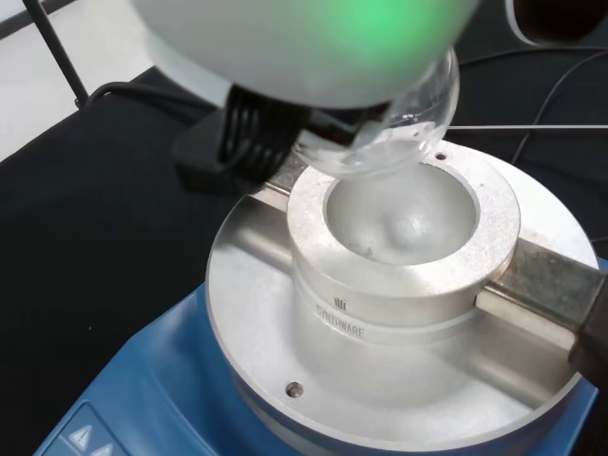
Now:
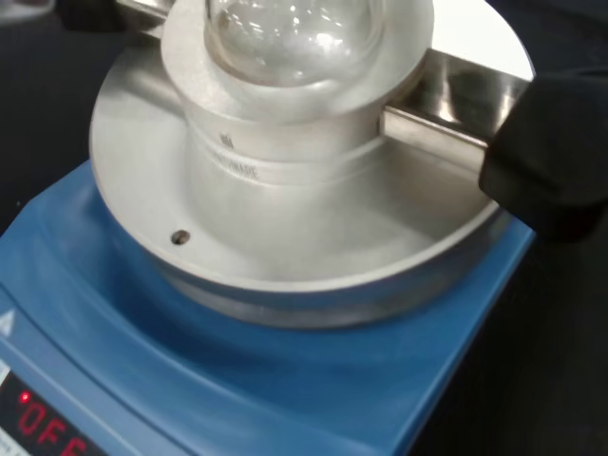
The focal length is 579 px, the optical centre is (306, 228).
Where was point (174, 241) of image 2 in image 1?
[288, 393]
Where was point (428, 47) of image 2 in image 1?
[518, 237]
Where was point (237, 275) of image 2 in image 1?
[347, 429]
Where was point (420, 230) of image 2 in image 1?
[512, 396]
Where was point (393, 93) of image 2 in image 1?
[491, 276]
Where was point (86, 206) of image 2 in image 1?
[184, 343]
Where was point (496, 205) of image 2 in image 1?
[580, 376]
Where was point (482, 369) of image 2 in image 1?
out of view
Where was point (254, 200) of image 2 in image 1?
[358, 357]
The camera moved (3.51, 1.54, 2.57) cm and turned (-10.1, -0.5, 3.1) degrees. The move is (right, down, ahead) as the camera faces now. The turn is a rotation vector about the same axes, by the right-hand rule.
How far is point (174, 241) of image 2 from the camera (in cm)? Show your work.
Match in image 1: (288, 393)
Lens distortion: small
Corrected for the turn = (288, 393) rotated by (10.1, 0.5, -3.1) degrees = (300, 287)
Disparity in x = 300 − 174 = 126 px
Pixels from centre = 300 − 306 = -6 px
Depth = (focal length × move right − pixels from centre × move ahead) ÷ disparity = (579 × 3.51 − (-6) × 2.57) ÷ 126 = (2032.29 − (-15.42)) ÷ 126 = 2047.71 ÷ 126 = 16.3 cm
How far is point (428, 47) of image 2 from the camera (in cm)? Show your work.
Match in image 1: (518, 237)
Lens distortion: small
Corrected for the turn = (518, 237) rotated by (10.1, 0.5, -3.1) degrees = (524, 122)
Disparity in x = 524 − 428 = 96 px
Pixels from centre = 524 − 306 = 218 px
Depth = (focal length × move right − pixels from centre × move ahead) ÷ disparity = (579 × 3.51 − 218 × 2.57) ÷ 96 = (2032.29 − 560.26) ÷ 96 = 1472.03 ÷ 96 = 15.3 cm
